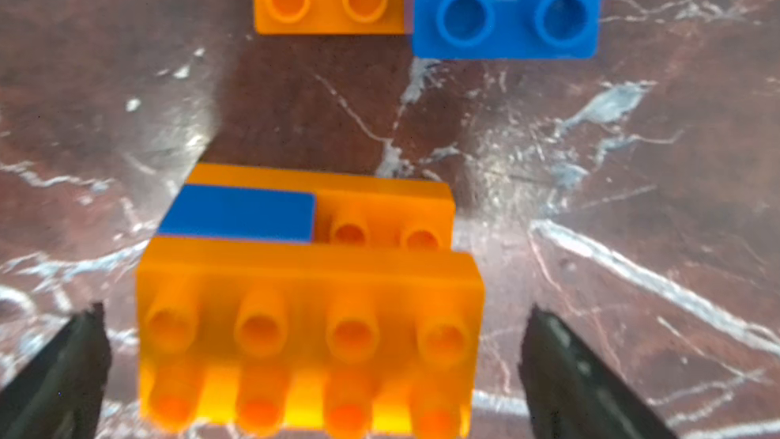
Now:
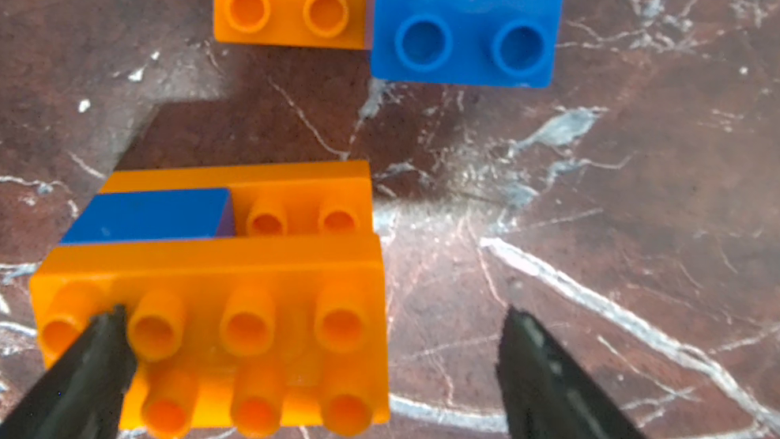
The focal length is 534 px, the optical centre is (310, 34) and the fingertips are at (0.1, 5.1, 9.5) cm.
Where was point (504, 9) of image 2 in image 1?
out of view
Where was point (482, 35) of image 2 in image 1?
[524, 7]
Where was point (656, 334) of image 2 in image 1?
[720, 314]
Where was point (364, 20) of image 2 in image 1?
[403, 4]
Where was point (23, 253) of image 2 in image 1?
[81, 251]
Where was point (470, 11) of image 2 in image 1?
out of view
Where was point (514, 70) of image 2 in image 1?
[558, 40]
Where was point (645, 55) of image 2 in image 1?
[692, 25]
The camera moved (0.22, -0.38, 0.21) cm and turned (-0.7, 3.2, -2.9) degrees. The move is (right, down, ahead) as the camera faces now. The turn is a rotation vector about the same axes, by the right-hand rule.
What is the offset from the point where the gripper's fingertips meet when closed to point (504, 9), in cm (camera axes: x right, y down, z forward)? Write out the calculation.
Same point in image 1: out of view, so can't triangulate
Estimated depth ≈ 9.1 cm
Right of the camera = (x − centre x) × depth ÷ focal length = (504 − 310) × 9.1 ÷ 534 = 3.3 cm
Down from the camera = (y − centre y) × depth ÷ focal length = (9 − 34) × 9.1 ÷ 534 = -0.4 cm
From the fingertips = (right, down, depth) − fingertips = (3.3, -0.4, 9.1) − (0.1, 5.1, 9.5) = (3.2, -5.5, -0.4) cm
Between the fingers? no
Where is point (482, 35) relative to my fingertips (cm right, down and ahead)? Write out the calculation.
Same point in image 1: (524, 7)
Lens distortion: small
With the camera's turn undone = (524, 7) rotated by (0.7, -3.2, 2.9) degrees = (491, 11)
Parallax in y = 11 − 35 = -24 px
Pixels from centre = 11 − 34 = -23 px
Depth = (focal length × move down − pixels from centre × move ahead) ÷ parallax = (534 × (-0.38) − (-23) × 0.21) ÷ (-24) = (-202.92 − (-4.83)) ÷ (-24) = -198.09 ÷ (-24) = 8.3 cm
Right of the camera = (x − centre x) × depth ÷ focal length = (482 − 310) × 8.3 ÷ 534 = 2.7 cm
Down from the camera = (y − centre y) × depth ÷ focal length = (35 − 34) × 8.3 ÷ 534 = 0.0 cm
From the fingertips = (right, down, depth) − fingertips = (2.7, 0.0, 8.3) − (0.1, 5.1, 9.5) = (2.6, -5.1, -1.2) cm
Between the fingers? no
